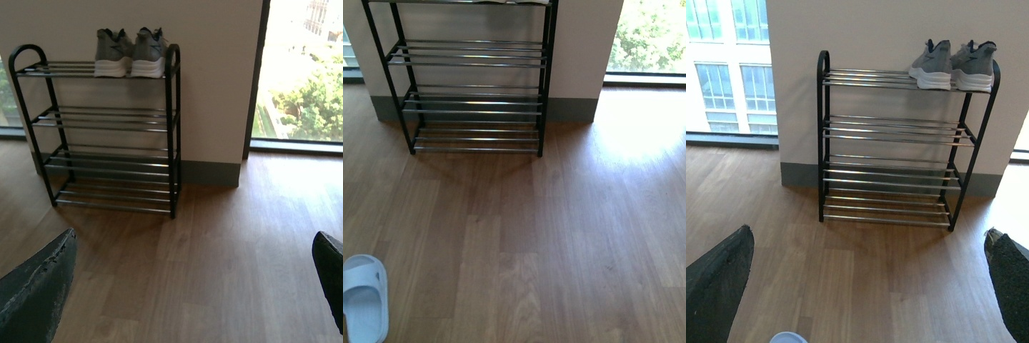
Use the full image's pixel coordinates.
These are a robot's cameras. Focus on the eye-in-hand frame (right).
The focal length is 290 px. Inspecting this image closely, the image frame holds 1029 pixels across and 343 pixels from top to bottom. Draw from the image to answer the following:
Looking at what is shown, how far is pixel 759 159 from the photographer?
1.337 m

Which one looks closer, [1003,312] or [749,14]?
[1003,312]

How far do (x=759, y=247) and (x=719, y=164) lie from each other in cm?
58.1

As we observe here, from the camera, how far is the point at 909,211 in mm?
1036

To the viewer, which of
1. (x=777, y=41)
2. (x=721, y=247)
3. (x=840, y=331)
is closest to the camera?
(x=721, y=247)

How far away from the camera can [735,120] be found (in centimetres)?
161.3

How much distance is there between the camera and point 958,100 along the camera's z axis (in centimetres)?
103.1

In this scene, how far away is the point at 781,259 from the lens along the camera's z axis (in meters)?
0.854

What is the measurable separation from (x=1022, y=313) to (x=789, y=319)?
28.99 inches

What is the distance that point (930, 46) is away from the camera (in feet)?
2.585

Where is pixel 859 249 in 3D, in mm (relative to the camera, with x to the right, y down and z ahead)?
(7, 246, 905)

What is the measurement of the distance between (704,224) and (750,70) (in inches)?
34.78

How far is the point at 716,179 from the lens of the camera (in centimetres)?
118.2

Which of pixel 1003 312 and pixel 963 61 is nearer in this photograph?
pixel 1003 312

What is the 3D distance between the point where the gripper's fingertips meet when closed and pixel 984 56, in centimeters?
74.4

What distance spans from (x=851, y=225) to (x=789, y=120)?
1.458 ft

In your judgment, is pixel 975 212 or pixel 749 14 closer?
pixel 975 212

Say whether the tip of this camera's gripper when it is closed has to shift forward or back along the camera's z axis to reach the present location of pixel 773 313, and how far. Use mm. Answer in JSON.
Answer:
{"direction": "forward", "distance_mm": 608}

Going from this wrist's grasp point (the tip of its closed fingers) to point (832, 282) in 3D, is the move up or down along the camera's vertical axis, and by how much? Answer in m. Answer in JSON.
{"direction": "down", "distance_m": 0.291}

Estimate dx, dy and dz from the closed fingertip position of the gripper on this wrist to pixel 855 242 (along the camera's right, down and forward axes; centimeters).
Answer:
(-1.2, 20.7, 82.8)

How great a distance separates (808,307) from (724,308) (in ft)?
2.407

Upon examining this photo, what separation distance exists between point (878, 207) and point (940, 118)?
0.398 meters

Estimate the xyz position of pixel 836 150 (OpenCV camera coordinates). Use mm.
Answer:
(-85, -83, 1134)

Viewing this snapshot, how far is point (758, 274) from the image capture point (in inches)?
31.71

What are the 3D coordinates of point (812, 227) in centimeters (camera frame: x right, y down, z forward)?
(-15.4, 19.3, 97.3)

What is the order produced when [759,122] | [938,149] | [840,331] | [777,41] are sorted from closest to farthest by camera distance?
[840,331] → [777,41] → [938,149] → [759,122]

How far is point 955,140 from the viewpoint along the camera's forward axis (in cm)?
108.6
